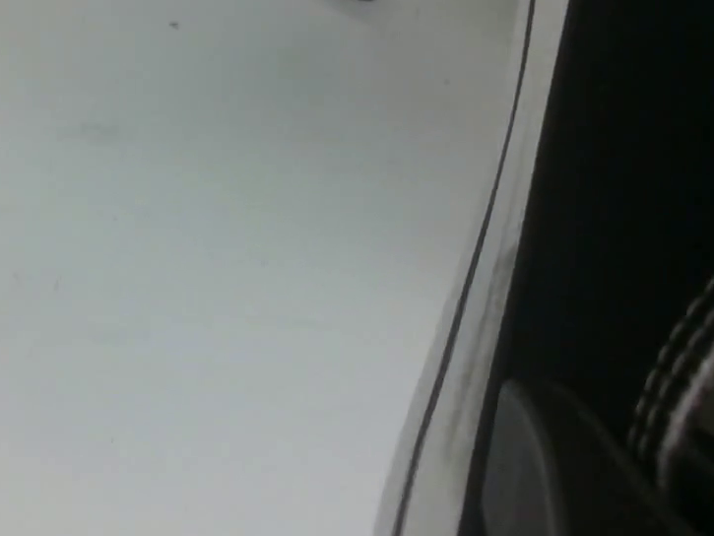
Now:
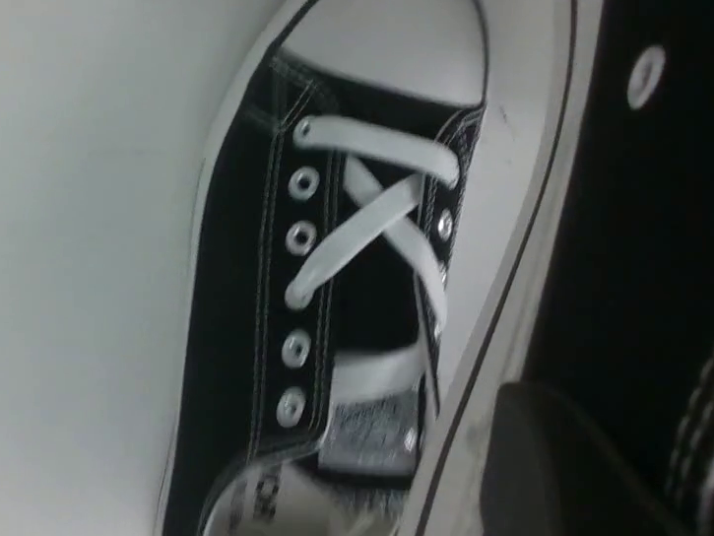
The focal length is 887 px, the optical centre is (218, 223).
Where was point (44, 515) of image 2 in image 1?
out of view
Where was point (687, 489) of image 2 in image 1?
on the gripper
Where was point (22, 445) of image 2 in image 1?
out of view
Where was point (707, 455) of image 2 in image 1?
on the gripper
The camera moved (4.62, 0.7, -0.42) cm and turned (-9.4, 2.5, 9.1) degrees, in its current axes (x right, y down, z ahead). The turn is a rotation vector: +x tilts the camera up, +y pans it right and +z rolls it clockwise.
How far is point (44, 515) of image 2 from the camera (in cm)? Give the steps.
Match in image 1: out of view, so can't triangulate
Depth ≈ 34.5 cm
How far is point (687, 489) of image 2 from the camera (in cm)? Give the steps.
Match in image 1: it moves with the camera, so can't triangulate
Depth ≈ 9.1 cm
